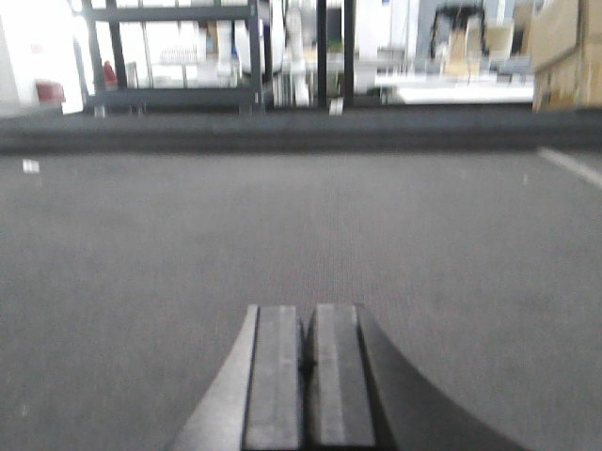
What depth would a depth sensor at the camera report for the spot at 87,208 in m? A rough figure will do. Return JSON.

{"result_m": 0.67}

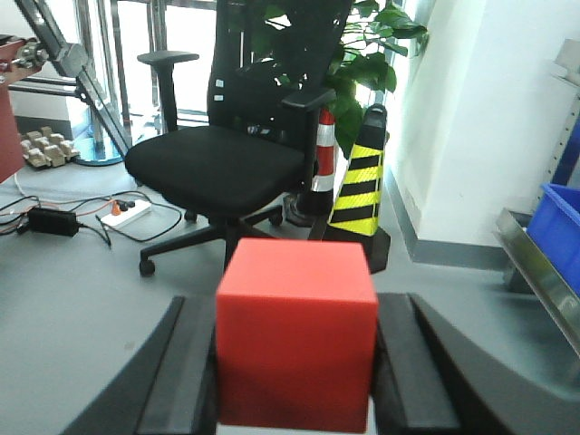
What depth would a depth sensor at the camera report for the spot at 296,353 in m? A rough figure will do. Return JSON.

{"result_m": 0.09}

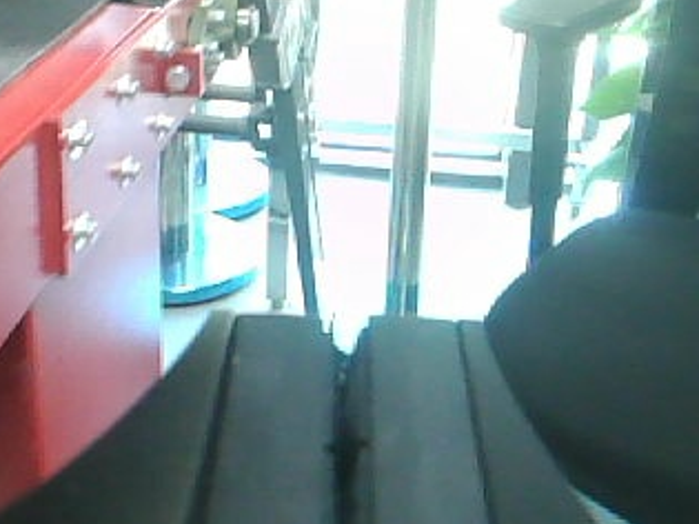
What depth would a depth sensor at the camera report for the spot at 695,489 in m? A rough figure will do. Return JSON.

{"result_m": 0.84}

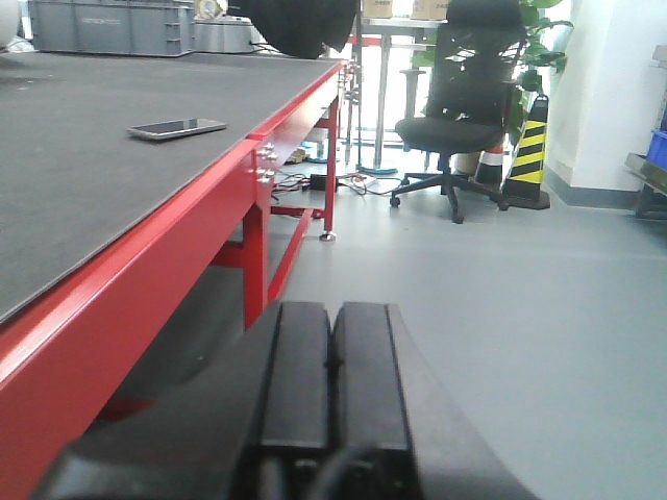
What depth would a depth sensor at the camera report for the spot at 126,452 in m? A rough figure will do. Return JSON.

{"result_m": 0.06}

